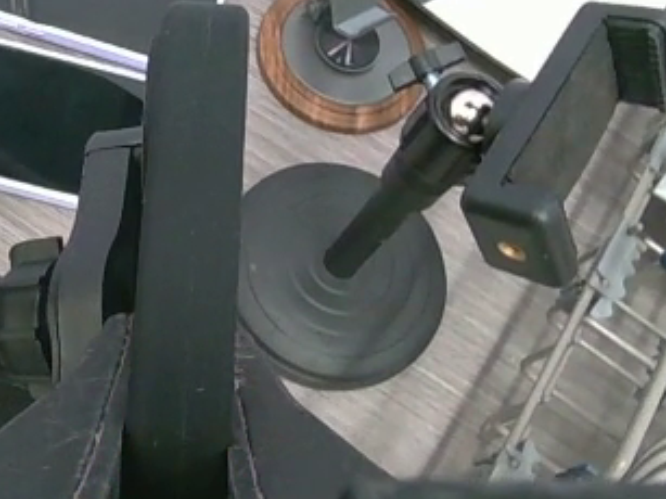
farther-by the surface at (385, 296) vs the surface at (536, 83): 0.166 metres.
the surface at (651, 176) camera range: 0.387 metres.
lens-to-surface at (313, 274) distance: 0.396 metres.
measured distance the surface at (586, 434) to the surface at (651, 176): 0.126 metres.
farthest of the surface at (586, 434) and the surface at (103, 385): The surface at (586, 434).
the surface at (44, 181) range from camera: 0.382 metres.
